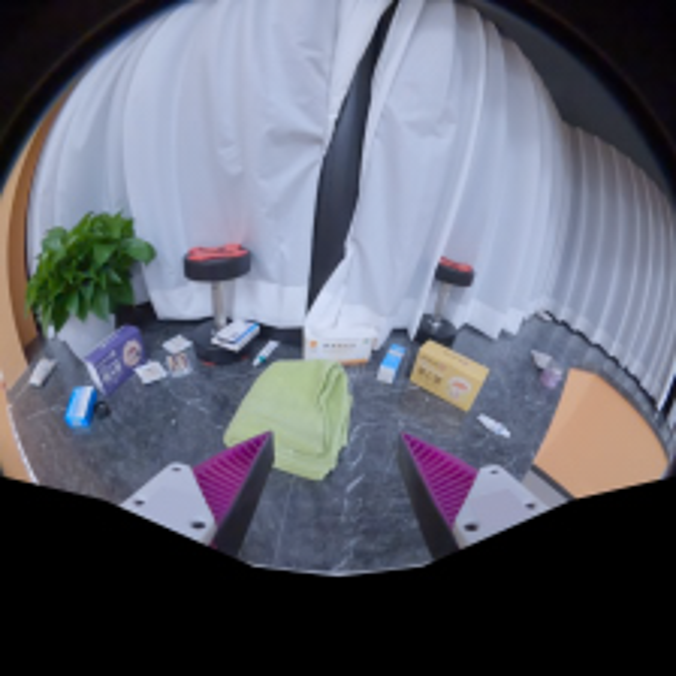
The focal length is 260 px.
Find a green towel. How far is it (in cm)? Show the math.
Location: (306, 405)
Edge pixels: (251, 390), (345, 432)
Size in pixels = sqrt((345 - 251)^2 + (432 - 390)^2) = 103 px
Physical size ≈ 18.4 cm
Depth = focal length * physical size / size in pixels = 260 * 18.4 / 103 = 46.4 cm
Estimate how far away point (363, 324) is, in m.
0.686
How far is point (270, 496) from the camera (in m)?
0.339
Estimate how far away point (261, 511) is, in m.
0.313
